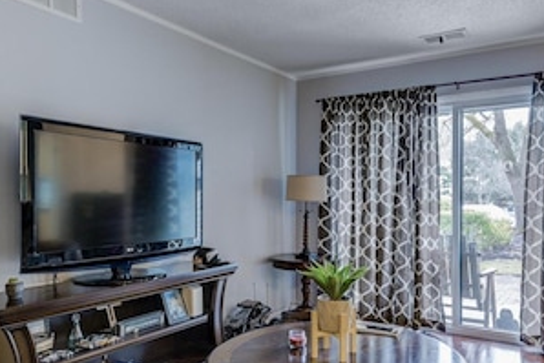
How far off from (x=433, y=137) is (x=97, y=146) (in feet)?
8.64

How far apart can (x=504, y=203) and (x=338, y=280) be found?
7.90ft

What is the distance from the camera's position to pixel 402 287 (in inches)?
162

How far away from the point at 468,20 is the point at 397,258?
78.2 inches

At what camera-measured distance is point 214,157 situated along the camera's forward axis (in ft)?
12.9

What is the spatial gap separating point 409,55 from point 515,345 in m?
2.53

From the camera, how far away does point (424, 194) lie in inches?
159

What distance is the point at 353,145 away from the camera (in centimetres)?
446

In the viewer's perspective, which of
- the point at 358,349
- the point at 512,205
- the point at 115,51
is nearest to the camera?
the point at 358,349

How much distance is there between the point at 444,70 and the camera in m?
4.09

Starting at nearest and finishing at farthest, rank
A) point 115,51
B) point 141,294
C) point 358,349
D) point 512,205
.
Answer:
point 358,349
point 141,294
point 115,51
point 512,205

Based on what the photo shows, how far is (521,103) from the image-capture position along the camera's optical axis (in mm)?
3792

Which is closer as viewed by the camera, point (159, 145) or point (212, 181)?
point (159, 145)

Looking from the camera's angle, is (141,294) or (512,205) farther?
(512,205)

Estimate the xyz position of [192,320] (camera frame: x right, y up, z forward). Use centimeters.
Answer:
(-48, -88, 313)

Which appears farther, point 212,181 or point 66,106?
point 212,181

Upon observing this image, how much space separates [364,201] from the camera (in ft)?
14.3

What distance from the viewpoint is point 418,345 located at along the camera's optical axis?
217 centimetres

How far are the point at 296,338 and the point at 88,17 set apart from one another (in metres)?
2.22

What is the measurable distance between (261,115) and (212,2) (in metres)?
1.42

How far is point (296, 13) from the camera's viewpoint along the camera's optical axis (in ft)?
10.9

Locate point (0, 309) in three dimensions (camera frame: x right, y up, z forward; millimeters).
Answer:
(-1116, -540, 2148)

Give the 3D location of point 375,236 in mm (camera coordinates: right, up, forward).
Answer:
(935, -491, 4260)
